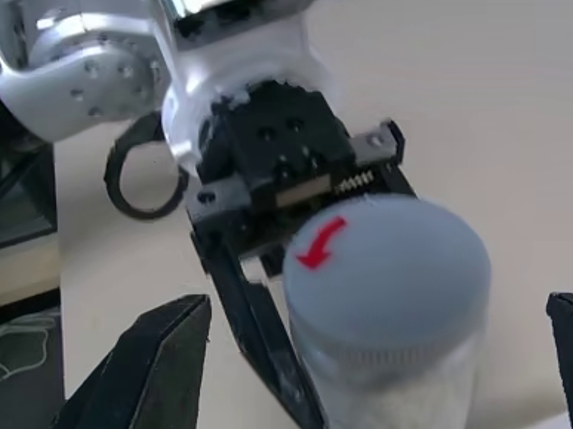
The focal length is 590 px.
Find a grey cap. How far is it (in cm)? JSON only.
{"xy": [388, 272], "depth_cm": 15.0}
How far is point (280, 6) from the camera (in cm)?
18.3
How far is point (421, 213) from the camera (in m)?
0.16
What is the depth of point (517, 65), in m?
0.55
